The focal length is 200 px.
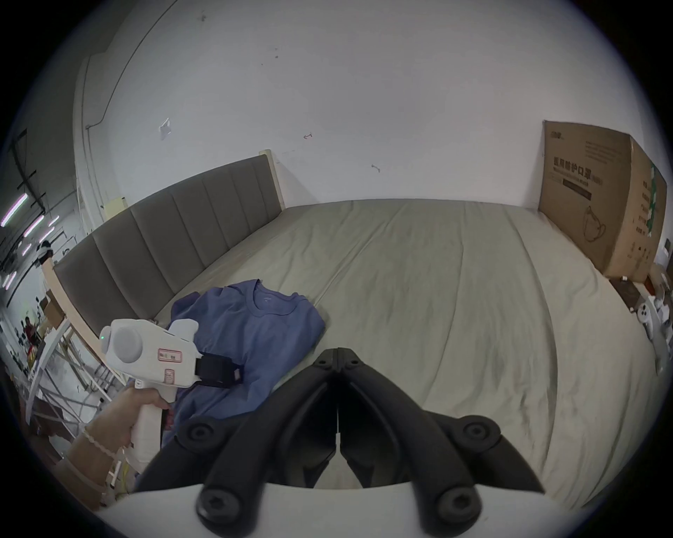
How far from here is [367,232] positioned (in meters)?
0.653

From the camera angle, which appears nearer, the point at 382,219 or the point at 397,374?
the point at 397,374

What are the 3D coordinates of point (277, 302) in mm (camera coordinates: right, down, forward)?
(-132, 73, 428)

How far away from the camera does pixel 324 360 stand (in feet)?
0.304

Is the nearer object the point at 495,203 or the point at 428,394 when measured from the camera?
the point at 428,394

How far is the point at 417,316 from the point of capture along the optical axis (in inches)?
13.21

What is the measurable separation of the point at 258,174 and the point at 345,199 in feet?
1.611

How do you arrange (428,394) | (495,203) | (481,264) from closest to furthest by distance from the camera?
(428,394)
(481,264)
(495,203)

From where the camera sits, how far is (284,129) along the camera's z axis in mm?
898

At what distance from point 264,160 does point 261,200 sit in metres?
0.234

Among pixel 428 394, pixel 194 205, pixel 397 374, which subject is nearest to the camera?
pixel 428 394

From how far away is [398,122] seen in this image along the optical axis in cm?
72.5

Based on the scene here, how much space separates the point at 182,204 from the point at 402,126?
97.9 cm

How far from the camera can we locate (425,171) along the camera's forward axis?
2.698 feet

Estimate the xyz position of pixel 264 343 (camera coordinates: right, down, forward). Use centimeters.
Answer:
(-13.2, 13.6, 33.2)

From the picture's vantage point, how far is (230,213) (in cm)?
78.1

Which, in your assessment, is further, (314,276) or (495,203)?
(495,203)

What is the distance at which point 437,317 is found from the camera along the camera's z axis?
0.323m

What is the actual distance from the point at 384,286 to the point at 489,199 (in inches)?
33.32

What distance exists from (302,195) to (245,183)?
364 millimetres

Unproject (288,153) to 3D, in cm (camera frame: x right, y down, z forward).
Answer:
(-26.8, -65.1, 97.8)

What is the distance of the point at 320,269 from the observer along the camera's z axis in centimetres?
51.5

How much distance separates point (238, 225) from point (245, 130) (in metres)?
0.666
